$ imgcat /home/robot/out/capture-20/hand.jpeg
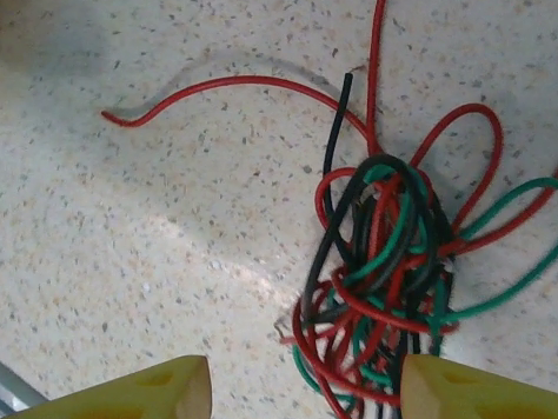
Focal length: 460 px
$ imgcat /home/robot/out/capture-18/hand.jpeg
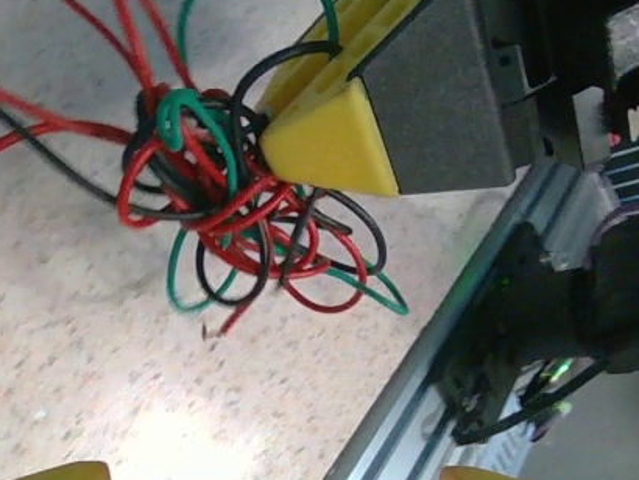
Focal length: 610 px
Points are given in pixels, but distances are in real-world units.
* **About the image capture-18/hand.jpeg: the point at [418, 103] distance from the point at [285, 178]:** 4.4 centimeters
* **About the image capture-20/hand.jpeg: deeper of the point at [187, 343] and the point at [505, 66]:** the point at [187, 343]
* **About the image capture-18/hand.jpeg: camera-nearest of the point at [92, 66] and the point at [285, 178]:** the point at [285, 178]
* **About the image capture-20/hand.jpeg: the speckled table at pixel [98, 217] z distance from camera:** 23.3 centimeters
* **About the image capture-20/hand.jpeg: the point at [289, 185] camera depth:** 19.7 centimeters
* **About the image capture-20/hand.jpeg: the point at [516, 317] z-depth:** 17.4 centimeters
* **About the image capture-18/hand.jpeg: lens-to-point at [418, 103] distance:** 16.1 centimeters
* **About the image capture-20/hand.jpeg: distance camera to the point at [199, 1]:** 19.9 centimeters
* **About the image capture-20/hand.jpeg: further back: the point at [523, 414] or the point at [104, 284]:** the point at [104, 284]
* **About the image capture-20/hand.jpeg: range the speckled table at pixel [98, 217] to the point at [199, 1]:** 11.4 centimeters
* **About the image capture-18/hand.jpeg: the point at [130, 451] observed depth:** 24.1 centimeters
